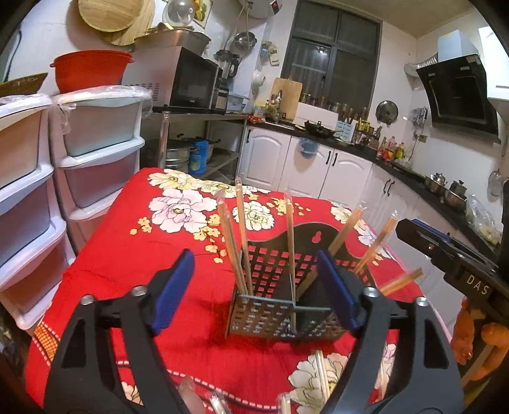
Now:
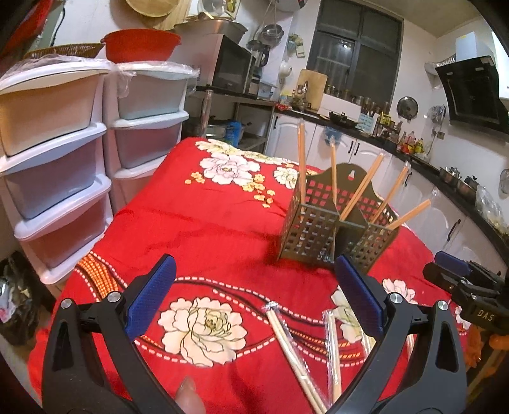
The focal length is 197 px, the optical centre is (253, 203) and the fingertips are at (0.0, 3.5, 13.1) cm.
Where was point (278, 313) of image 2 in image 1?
[224, 402]
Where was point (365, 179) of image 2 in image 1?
[336, 240]
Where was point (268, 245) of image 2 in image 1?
[215, 319]
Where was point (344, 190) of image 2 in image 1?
[307, 255]
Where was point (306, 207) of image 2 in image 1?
[249, 298]
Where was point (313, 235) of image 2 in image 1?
[263, 319]
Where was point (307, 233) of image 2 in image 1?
[254, 317]
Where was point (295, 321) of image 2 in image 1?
[243, 408]
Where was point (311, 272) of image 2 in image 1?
[266, 350]
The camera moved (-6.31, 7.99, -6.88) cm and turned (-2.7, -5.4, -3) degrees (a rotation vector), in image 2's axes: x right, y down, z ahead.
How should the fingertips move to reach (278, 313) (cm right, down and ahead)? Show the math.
In image 1: (224, 402)
Lens distortion: too large to triangulate
Depth ≈ 21.6 cm
Right of the camera ≈ 3.1 cm
Down from the camera ≈ 13.8 cm
Offset = (right, down, depth) - fingertips = (3.1, 13.8, 21.6) - (0.0, 3.5, 13.1) = (3.1, 10.3, 8.5) cm
Is that point where the fingertips would close? no
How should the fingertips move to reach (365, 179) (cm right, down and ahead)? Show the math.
In image 1: (336, 240)
Lens distortion: too large to triangulate
Depth ≈ 28.1 cm
Right of the camera ≈ 18.1 cm
Down from the camera ≈ -3.9 cm
Offset = (right, down, depth) - fingertips = (18.1, -3.9, 28.1) - (0.0, 3.5, 13.1) = (18.1, -7.4, 15.0) cm
Is that point where the fingertips would close? no
